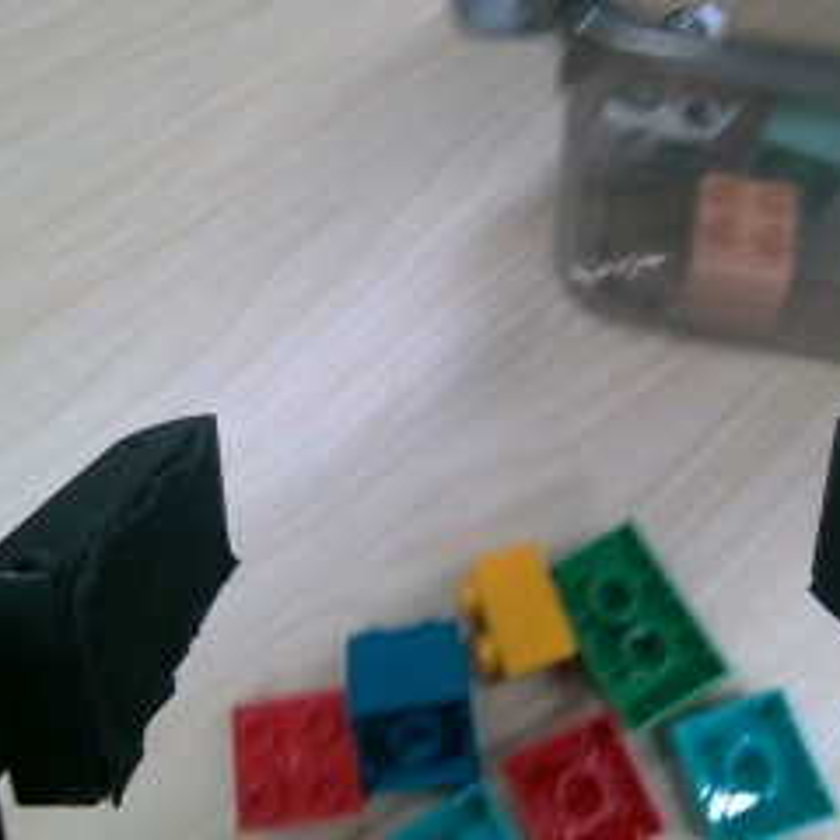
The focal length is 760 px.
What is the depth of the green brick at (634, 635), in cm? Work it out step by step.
Actual span ≈ 4.8 cm
Edges: (578, 550), (680, 705)
Span in pixels = √((680 - 578)² + (705 - 550)²) = 186 px
Distance from the camera = focal length · actual span / span in pixels = 760 · 4.8 / 186 = 19.6 cm
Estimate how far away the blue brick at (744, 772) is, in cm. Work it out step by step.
Actual span ≈ 3.3 cm
Edges: (686, 792), (806, 752)
Span in pixels = √((806 - 686)² + (792 - 752)²) = 126 px
Distance from the camera = focal length · actual span / span in pixels = 760 · 3.3 / 126 = 19.9 cm
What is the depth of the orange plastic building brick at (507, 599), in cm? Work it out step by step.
Actual span ≈ 3.1 cm
Edges: (492, 553), (531, 669)
Span in pixels = √((531 - 492)² + (669 - 553)²) = 122 px
Distance from the camera = focal length · actual span / span in pixels = 760 · 3.1 / 122 = 19.3 cm
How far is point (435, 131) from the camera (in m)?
0.296
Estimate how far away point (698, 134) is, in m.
0.164
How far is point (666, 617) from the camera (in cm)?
21.0
